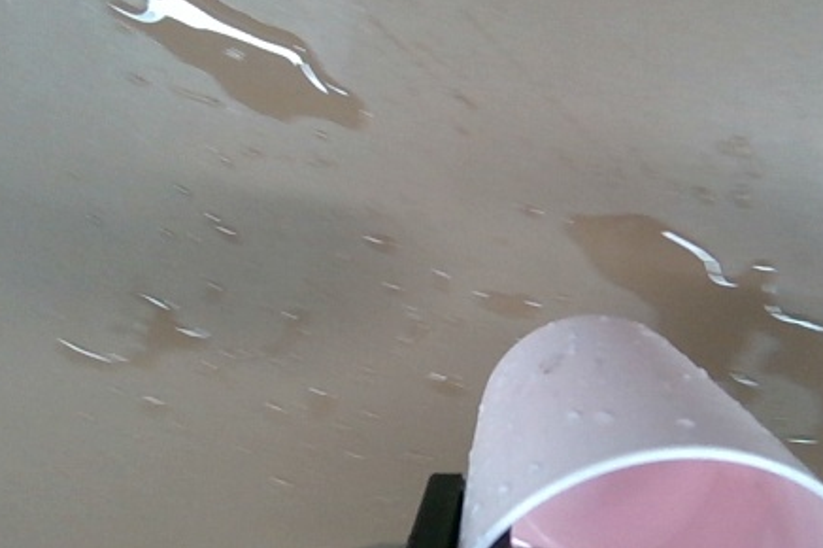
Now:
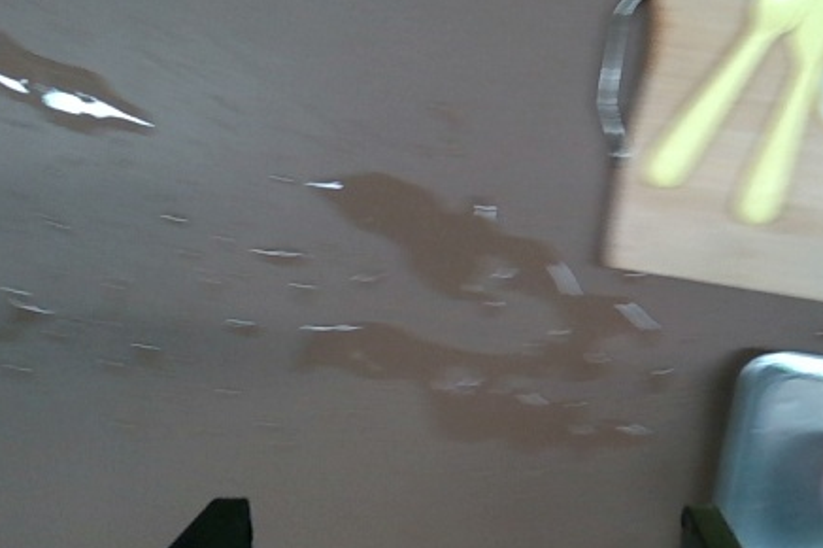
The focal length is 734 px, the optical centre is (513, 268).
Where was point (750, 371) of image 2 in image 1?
out of view
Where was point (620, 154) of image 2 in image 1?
out of view
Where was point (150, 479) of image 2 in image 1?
[303, 542]
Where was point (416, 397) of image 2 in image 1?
hidden
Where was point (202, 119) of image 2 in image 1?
[433, 120]
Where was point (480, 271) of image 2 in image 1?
[744, 349]
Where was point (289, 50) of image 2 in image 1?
[561, 43]
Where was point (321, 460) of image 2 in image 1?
hidden
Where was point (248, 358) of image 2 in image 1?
[444, 418]
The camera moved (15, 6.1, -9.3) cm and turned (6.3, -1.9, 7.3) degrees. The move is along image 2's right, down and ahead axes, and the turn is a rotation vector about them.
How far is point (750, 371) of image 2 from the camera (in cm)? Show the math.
Match in image 1: out of view, so can't triangulate
Depth ≈ 43.2 cm
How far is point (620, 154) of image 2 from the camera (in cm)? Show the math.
Match in image 1: out of view, so can't triangulate
Depth ≈ 42.6 cm
